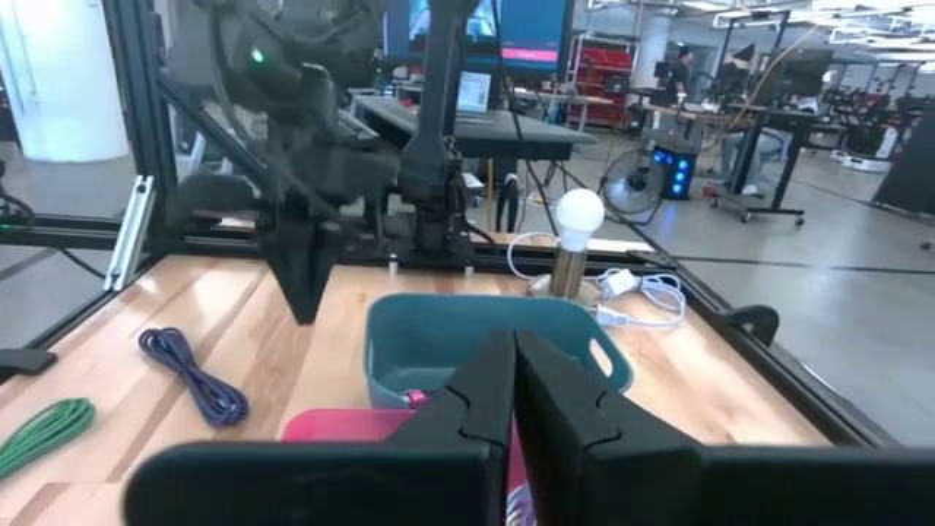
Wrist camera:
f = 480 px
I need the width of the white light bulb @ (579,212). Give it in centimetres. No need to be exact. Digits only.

5

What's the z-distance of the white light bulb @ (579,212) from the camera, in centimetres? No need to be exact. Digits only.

56

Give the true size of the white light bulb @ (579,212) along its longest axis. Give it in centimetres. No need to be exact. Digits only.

8

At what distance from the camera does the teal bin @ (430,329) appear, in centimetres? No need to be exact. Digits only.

44

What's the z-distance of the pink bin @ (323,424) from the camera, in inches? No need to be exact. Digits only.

12

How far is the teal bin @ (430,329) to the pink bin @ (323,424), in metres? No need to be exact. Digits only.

0.15

